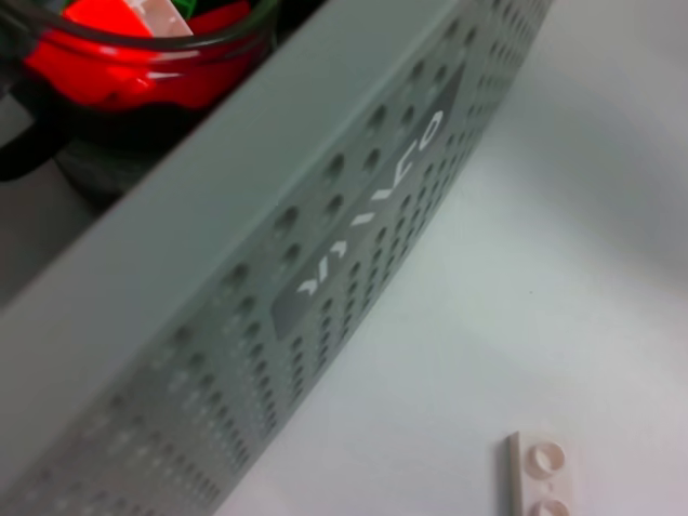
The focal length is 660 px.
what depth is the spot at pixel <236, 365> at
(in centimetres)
It's about 10.3 centimetres away.
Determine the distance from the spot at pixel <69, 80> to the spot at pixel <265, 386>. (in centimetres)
Approximately 8.2 centimetres.
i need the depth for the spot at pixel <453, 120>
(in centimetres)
It's about 14.3 centimetres away.
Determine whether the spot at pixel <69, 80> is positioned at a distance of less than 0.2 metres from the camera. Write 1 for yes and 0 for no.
1
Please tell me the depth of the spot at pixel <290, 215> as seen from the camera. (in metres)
About 0.083 metres.
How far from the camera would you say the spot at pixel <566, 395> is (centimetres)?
Approximately 21.1 centimetres.
